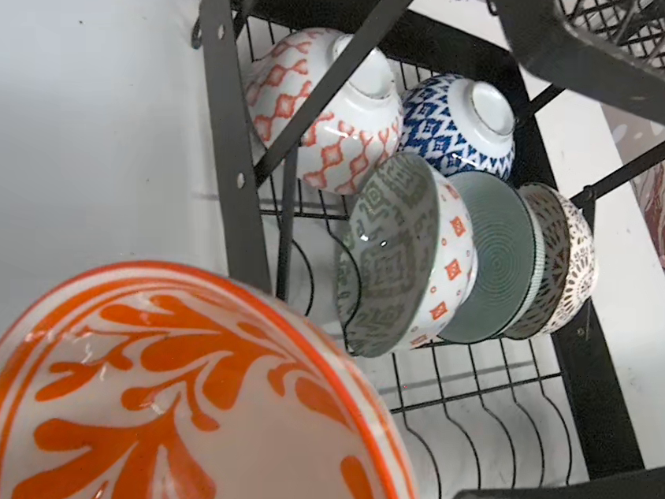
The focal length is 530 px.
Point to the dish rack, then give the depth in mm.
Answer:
(241, 128), 307 mm

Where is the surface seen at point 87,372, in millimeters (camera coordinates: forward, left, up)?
(138, 58, -28)

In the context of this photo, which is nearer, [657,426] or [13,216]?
[13,216]

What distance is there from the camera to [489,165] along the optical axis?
1.337ft

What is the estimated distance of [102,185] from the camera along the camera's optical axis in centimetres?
32.8

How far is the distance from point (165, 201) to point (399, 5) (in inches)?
7.92

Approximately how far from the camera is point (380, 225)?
0.349 metres

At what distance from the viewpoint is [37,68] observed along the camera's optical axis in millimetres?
337

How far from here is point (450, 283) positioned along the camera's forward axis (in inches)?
10.89

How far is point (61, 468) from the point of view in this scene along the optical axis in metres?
0.141

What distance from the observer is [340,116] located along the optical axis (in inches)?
13.40

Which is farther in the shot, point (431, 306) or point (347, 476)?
point (431, 306)

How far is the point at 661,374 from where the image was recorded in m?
0.540

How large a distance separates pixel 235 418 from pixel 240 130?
200 mm

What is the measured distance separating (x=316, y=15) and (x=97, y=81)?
0.158 m

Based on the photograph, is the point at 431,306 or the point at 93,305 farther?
the point at 431,306

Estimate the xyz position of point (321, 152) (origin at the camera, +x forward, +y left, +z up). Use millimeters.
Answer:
(347, 4, 58)

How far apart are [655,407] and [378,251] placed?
0.384m
